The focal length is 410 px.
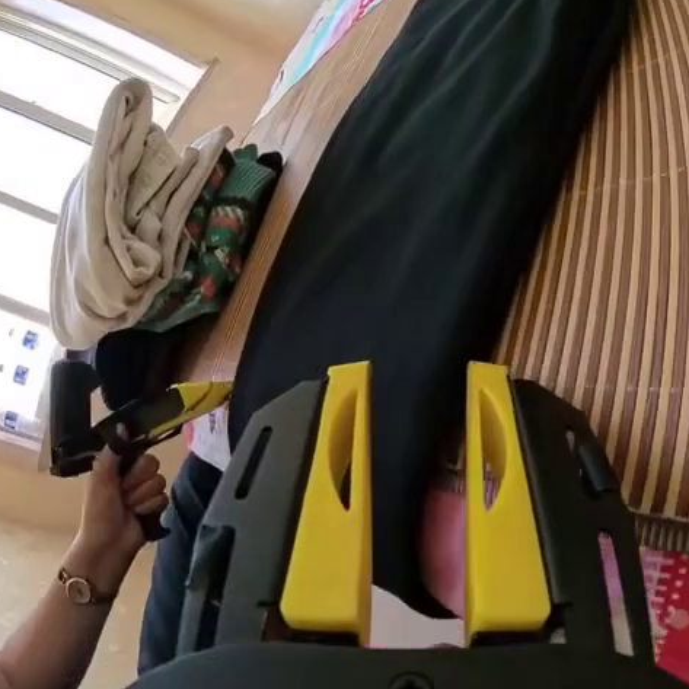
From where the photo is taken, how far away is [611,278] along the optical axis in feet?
0.425

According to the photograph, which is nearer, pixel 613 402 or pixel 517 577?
pixel 517 577

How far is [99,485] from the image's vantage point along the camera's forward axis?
0.329 metres

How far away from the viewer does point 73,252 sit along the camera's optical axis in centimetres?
47.1

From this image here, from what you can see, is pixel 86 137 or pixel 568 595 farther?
pixel 86 137

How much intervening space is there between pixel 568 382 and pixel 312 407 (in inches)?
3.65

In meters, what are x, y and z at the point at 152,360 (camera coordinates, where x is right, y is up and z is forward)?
(-0.350, -0.024, 0.709)

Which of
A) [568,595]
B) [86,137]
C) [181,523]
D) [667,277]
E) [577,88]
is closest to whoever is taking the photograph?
[568,595]

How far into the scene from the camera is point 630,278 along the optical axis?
12.3 centimetres

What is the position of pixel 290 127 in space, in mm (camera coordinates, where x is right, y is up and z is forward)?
(-112, 408, 721)

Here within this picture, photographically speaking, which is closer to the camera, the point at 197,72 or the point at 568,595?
the point at 568,595

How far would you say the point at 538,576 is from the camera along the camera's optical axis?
0.188ft

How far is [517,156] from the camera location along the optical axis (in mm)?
164

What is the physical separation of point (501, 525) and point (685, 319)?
97 mm

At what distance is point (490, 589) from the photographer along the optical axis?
0.057 metres

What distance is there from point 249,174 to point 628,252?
575 mm

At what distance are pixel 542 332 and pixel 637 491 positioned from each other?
0.236 feet

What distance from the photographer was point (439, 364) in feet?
0.542

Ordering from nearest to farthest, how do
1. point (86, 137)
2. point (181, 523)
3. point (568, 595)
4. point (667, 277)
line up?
point (568, 595) < point (667, 277) < point (181, 523) < point (86, 137)

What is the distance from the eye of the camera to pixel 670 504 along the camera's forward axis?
8.7cm

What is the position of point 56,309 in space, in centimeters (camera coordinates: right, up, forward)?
(-44.1, 5.9, 54.8)

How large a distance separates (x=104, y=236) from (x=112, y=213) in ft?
0.095

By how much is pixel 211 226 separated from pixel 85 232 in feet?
0.581
